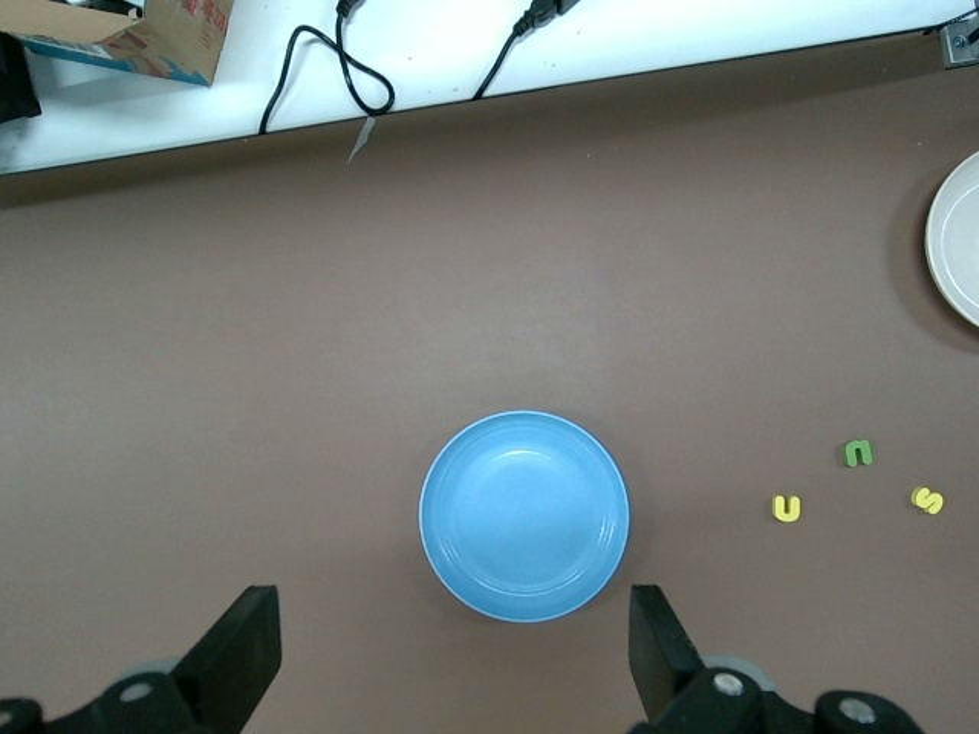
How much more must the gripper move forward for its fingers to be level with the blue plate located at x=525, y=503 in metres? Number only. 0.405
sideways offset the blue plate vs gripper
[metres] Number only. Positive means right. +0.040
